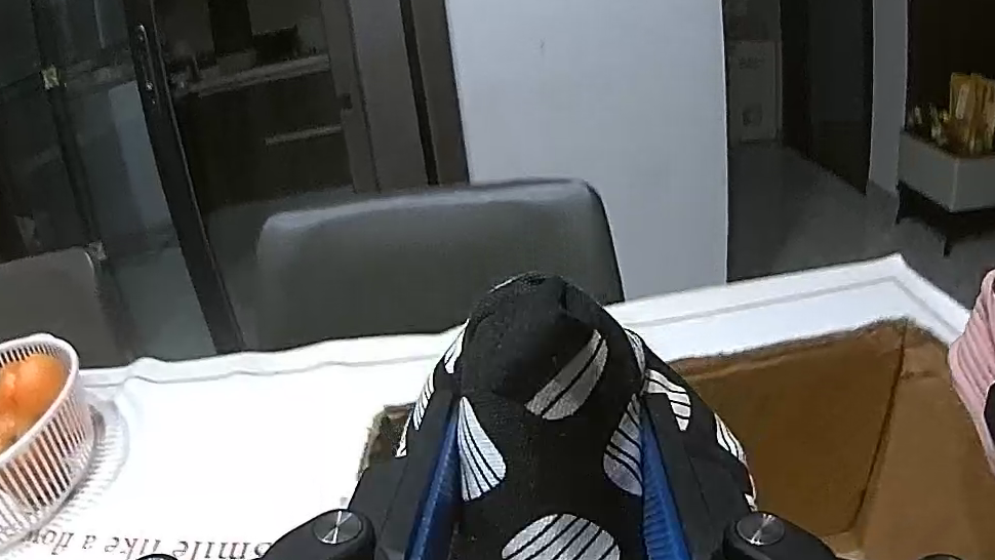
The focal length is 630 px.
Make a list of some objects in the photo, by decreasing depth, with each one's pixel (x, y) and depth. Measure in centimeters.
- dark gray chair: [419, 261], 59.7 cm
- orange fruit: [39, 379], 40.4 cm

